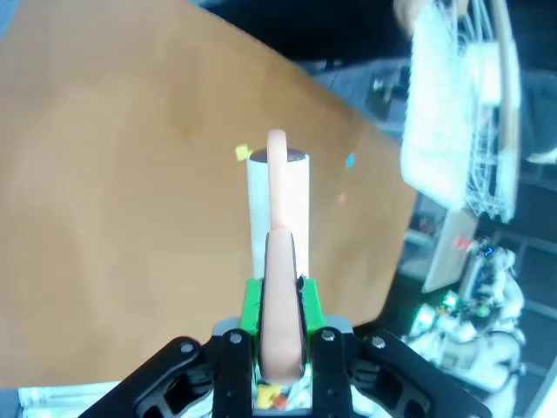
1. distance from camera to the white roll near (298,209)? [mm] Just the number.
175
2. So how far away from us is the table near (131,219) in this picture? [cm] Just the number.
40.0
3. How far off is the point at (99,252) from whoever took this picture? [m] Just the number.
0.375
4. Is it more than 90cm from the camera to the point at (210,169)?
nope
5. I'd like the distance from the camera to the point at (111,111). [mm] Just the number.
345
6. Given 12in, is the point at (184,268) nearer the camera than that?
nope
